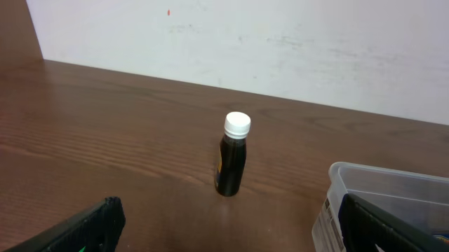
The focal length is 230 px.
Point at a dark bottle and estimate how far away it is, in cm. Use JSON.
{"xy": [237, 122], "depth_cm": 26.0}
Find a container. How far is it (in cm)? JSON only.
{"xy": [409, 193], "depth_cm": 24.8}
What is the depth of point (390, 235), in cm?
6.6
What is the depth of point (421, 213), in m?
0.26
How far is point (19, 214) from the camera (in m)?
0.25
